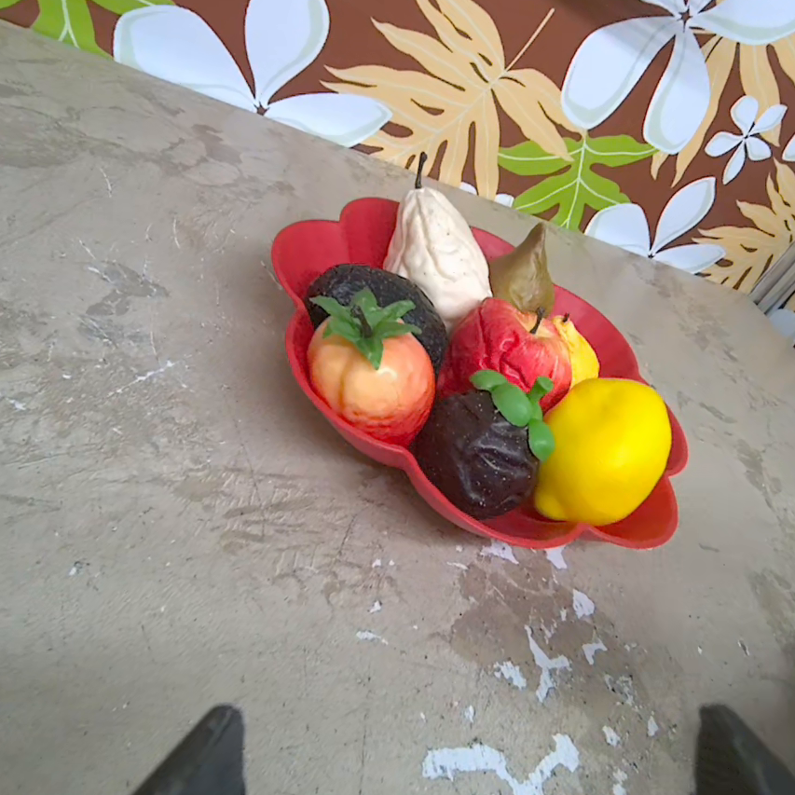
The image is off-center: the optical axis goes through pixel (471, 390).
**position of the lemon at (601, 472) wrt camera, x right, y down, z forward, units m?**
(0.063, 0.037, 0.301)

